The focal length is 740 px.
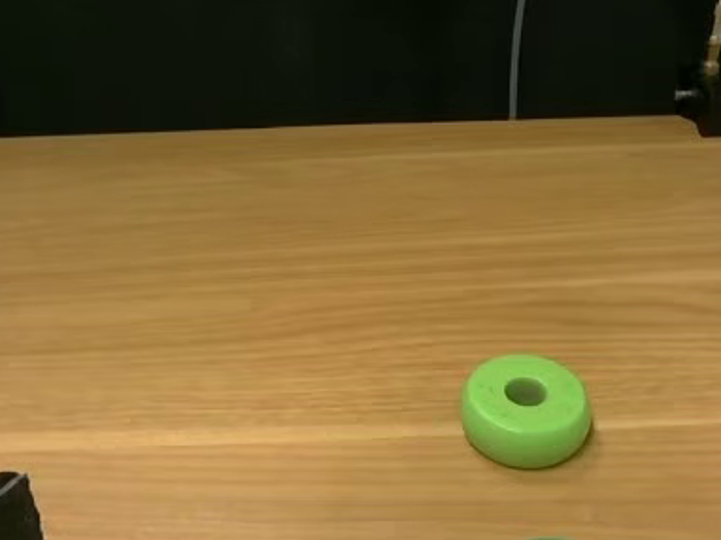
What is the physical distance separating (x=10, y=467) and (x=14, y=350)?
0.084 m

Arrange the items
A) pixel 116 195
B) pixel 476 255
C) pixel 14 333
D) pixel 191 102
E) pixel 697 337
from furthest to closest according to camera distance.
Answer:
1. pixel 191 102
2. pixel 116 195
3. pixel 476 255
4. pixel 14 333
5. pixel 697 337

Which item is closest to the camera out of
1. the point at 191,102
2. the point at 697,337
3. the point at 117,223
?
the point at 697,337

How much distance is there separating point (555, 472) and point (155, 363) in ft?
0.627

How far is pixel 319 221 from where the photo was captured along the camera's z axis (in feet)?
1.546

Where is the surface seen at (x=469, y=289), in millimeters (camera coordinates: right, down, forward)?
(59, 10, 398)

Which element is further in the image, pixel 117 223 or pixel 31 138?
pixel 31 138

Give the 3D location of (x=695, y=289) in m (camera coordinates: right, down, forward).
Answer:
(0.178, 0.010, 0.388)

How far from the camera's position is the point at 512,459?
0.287 meters

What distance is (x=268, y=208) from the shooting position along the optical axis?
19.28 inches

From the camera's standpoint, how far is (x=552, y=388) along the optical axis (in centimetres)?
30.1

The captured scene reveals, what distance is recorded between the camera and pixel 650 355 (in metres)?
0.345

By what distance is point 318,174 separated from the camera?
1.749ft

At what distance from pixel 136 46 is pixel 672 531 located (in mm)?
622

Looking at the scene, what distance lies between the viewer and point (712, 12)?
0.564 metres

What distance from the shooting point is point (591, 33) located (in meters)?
0.672

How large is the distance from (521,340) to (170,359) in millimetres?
170

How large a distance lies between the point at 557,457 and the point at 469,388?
1.72 inches

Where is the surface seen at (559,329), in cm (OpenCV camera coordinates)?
(9.9, 2.9, 36.5)

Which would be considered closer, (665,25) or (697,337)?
(697,337)

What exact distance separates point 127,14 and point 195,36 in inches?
2.53

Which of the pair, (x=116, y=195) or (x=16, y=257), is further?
(x=116, y=195)

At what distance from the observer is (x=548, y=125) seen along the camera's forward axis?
0.591 m
